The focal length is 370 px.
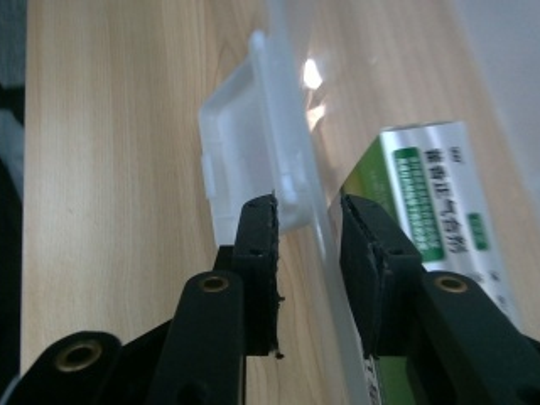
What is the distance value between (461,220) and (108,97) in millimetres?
208

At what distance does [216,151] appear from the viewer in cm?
16.6

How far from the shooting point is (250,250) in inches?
2.99

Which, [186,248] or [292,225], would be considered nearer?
[292,225]

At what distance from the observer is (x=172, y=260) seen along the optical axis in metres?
0.200

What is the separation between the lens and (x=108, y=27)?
0.240 metres

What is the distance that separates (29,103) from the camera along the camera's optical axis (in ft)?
0.734

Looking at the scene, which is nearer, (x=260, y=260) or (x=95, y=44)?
(x=260, y=260)

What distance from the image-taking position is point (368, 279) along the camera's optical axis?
7.9 cm

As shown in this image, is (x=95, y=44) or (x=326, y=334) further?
(x=95, y=44)

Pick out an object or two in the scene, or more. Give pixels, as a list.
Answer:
- latch (255, 144)

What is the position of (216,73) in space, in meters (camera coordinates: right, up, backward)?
(-0.034, 0.082, -0.232)

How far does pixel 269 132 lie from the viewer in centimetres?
9.9

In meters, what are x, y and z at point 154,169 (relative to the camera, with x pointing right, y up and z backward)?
(-0.067, 0.019, -0.214)

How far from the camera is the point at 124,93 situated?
0.227m

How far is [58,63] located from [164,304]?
0.166m

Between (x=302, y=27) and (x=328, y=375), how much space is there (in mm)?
213

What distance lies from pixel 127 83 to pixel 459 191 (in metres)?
0.201
